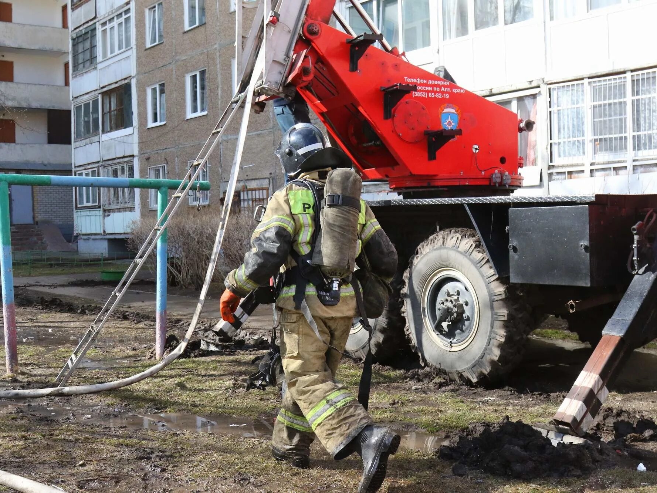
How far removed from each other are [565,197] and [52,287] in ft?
40.2

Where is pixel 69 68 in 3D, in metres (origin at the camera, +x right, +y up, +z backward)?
(-12.00, 8.23, -33.64)

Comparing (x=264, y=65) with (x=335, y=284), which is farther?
(x=264, y=65)

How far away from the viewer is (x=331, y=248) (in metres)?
3.58

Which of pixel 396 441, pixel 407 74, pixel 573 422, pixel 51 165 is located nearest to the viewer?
pixel 396 441

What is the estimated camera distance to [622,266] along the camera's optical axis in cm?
463

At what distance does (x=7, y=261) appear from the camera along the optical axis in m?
5.74

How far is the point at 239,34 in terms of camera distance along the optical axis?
20.6 feet

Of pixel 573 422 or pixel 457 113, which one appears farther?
pixel 457 113

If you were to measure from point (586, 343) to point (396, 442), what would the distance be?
4336 mm

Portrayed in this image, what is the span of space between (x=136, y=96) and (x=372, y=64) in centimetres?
2132

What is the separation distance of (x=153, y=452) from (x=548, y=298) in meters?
2.97

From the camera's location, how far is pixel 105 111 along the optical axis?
93.7ft

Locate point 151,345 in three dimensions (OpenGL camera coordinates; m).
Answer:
(-1.82, -1.02, -7.47)

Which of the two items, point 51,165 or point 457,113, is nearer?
point 457,113

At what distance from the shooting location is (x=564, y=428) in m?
3.98

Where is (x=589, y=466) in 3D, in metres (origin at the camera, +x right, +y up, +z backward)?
(1.26, -1.06, -3.57)

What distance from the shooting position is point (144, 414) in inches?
192

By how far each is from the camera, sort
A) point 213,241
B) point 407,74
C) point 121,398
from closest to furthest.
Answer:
1. point 121,398
2. point 407,74
3. point 213,241

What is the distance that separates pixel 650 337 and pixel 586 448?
1.27 meters

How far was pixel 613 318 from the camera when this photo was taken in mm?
4397

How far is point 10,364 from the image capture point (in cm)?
589

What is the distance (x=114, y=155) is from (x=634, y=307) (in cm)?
2579
